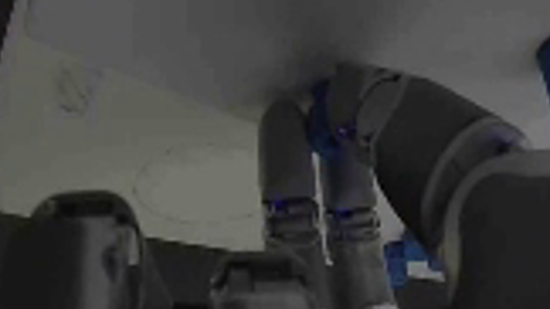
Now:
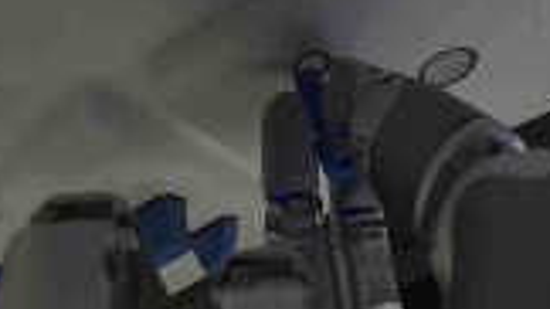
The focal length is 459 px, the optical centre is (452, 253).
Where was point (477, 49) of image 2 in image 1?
out of view
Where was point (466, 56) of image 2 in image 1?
out of view
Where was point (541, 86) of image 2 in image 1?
out of view
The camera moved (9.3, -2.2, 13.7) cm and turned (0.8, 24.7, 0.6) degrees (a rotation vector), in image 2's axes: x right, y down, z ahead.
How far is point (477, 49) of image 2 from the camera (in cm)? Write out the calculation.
Same point in image 1: out of view, so can't triangulate
Estimated depth ≈ 15.4 cm
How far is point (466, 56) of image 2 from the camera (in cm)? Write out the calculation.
Same point in image 1: out of view, so can't triangulate
Estimated depth ≈ 15.6 cm
